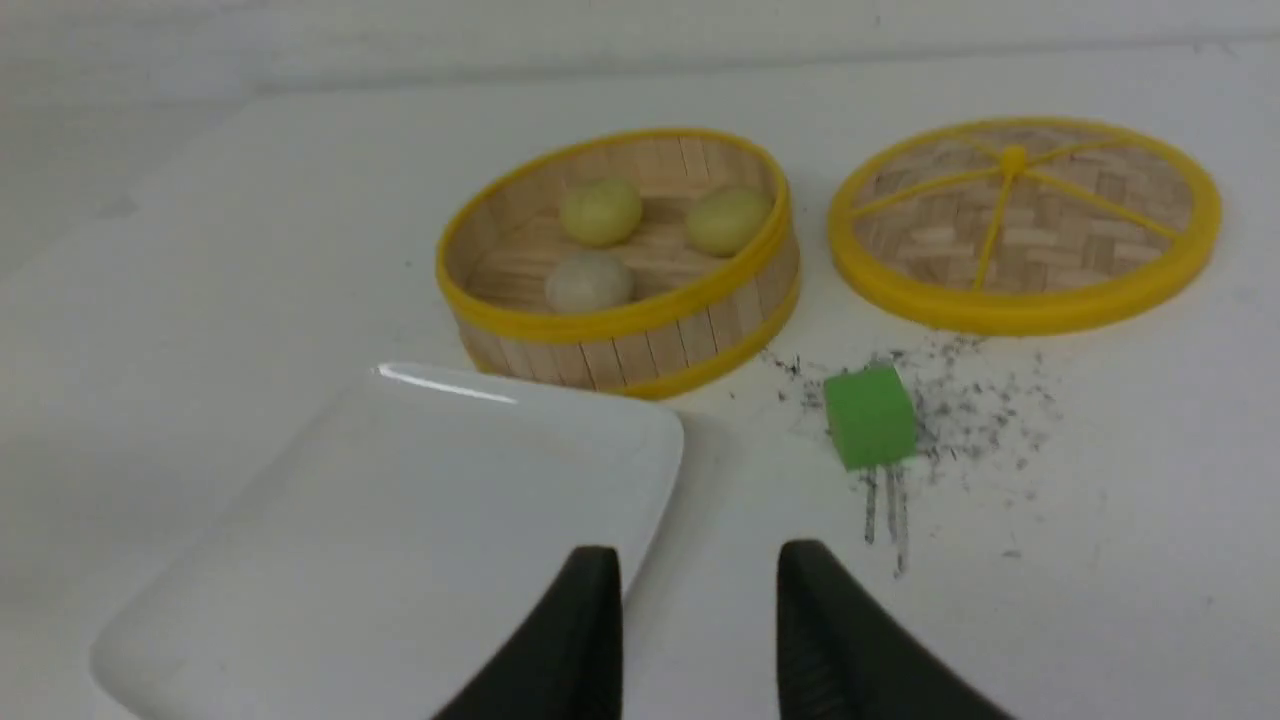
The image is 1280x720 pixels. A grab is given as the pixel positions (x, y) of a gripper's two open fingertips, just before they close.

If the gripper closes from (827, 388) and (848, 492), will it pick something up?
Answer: Yes

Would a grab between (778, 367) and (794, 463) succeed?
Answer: No

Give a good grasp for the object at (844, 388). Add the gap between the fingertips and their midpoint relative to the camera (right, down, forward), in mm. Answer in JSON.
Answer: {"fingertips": [[811, 442], [930, 420]], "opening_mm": 58, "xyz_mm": [104, 28, 447]}

